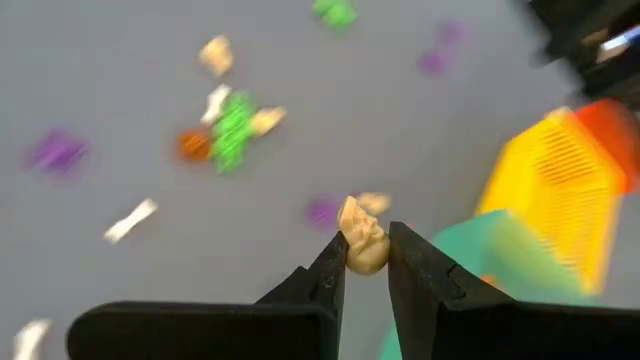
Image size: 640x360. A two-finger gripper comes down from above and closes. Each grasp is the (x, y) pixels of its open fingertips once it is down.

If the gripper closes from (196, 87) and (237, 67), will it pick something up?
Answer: No

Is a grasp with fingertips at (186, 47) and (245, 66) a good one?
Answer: Yes

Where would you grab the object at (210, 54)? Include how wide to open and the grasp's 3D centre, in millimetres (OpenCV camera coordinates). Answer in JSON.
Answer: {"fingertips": [[195, 69], [235, 51]], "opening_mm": 36, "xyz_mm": [-82, -95, 246]}

